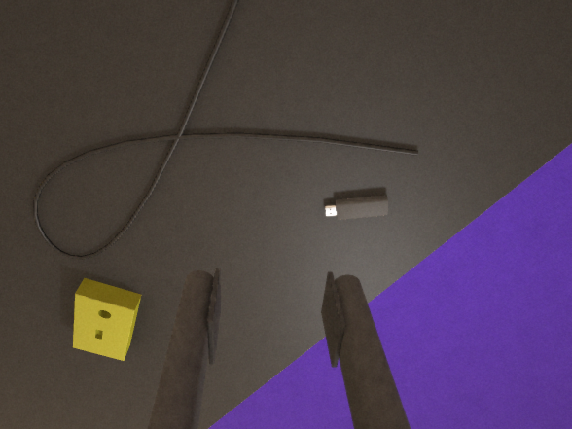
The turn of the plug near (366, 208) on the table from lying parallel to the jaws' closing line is 13 degrees.
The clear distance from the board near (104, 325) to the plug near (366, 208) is 7 inches.
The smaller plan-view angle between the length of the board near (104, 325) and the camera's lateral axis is 68 degrees.
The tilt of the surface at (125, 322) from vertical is 90 degrees.
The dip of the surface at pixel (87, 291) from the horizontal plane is 89 degrees.
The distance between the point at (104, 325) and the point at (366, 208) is 10 inches.
